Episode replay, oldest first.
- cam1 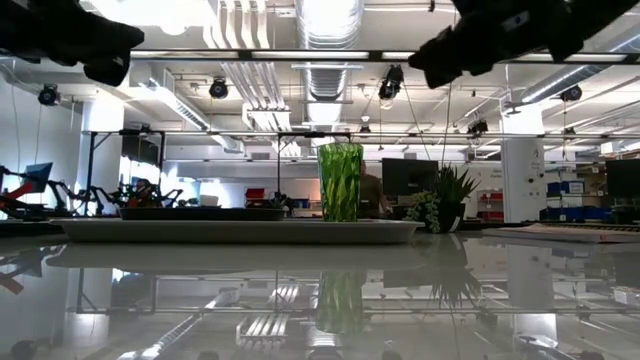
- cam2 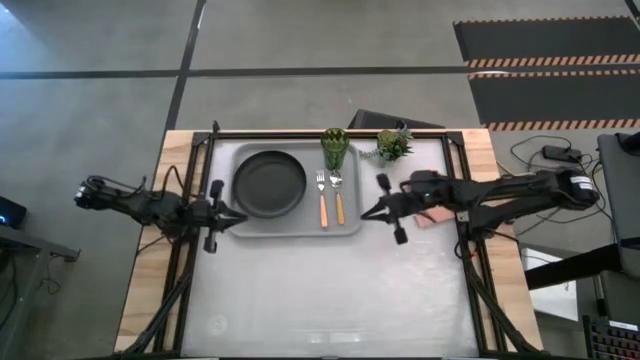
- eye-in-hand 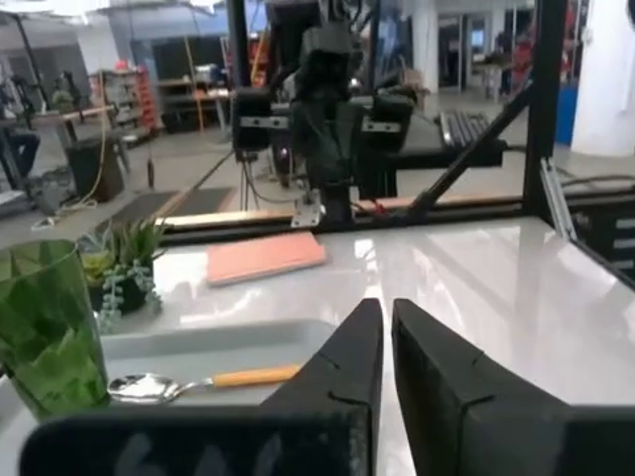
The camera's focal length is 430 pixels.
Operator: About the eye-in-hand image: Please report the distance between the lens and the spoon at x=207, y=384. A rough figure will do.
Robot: Approximately 42 centimeters
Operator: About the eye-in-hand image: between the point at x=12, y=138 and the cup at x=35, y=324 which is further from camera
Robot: The point at x=12, y=138
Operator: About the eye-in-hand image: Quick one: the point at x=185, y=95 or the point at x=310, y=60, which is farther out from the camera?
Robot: The point at x=185, y=95
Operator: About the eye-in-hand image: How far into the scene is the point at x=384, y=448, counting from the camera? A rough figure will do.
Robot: Approximately 34 centimeters
